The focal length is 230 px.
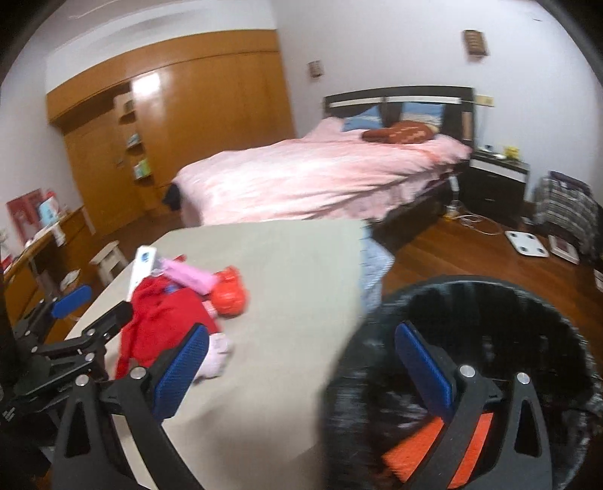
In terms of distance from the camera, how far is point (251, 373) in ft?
0.73

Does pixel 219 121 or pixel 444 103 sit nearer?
pixel 444 103

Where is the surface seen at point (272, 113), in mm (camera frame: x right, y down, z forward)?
(-465, -2260, 3128)

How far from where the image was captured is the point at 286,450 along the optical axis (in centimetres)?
14.7

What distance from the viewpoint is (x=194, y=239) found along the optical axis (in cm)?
53.9

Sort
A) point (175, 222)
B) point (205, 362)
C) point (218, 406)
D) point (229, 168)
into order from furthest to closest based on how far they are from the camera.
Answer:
point (175, 222)
point (229, 168)
point (205, 362)
point (218, 406)

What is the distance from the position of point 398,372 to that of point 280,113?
387.8 centimetres

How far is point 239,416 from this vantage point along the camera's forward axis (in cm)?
18.1

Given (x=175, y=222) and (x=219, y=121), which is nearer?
(x=175, y=222)

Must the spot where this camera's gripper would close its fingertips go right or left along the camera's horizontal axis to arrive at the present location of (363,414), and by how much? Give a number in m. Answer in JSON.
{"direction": "right", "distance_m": 0.046}

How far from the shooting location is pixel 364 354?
19.0 centimetres

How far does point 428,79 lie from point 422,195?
139.8cm

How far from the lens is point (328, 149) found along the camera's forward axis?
1.35m

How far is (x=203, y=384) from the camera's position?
21.4 cm

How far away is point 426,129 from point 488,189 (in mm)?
655

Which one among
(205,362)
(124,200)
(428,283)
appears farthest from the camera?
(124,200)

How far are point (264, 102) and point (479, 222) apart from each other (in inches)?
129.20

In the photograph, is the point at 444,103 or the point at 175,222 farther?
the point at 175,222

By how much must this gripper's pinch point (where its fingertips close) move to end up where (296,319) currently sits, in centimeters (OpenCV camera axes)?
(-0.8, 4.1, 15.4)

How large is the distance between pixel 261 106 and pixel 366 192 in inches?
119.27

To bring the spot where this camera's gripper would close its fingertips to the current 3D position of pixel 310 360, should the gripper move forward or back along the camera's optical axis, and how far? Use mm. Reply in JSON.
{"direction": "forward", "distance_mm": 99}

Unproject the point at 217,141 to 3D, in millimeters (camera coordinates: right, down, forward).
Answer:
(-1196, -1648, 2844)

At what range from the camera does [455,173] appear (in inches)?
52.66

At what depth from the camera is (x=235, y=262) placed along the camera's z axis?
418 mm

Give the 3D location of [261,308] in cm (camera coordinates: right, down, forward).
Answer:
(-5.5, 7.0, 30.8)

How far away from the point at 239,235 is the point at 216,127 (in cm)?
304.2

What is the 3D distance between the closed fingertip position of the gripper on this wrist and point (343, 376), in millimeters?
82
